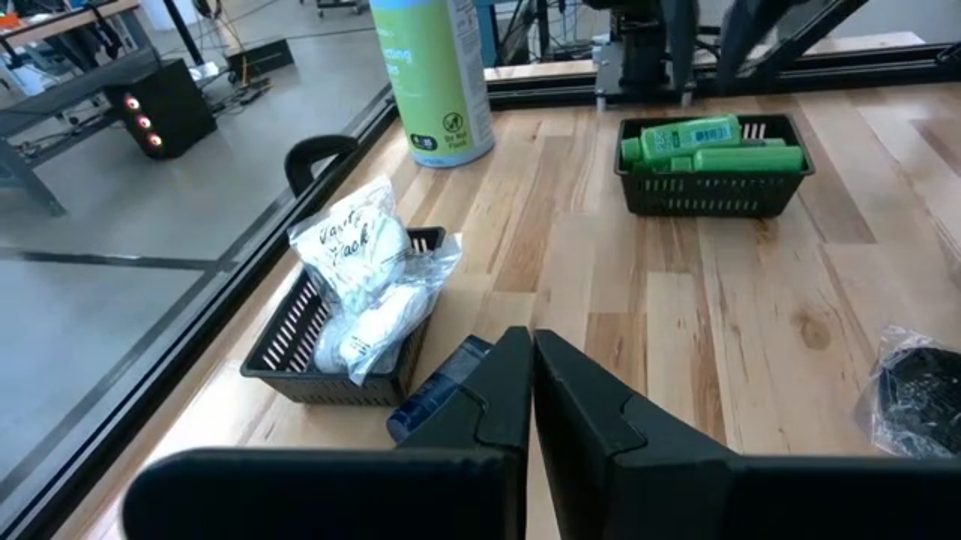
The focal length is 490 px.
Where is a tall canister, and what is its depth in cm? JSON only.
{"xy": [428, 35], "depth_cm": 50.7}
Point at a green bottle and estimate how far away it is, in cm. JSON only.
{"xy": [676, 140], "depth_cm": 43.2}
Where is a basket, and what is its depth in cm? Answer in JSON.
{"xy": [278, 362], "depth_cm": 35.4}
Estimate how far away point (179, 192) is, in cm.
288.9
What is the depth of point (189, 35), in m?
4.079
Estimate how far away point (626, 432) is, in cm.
6.1
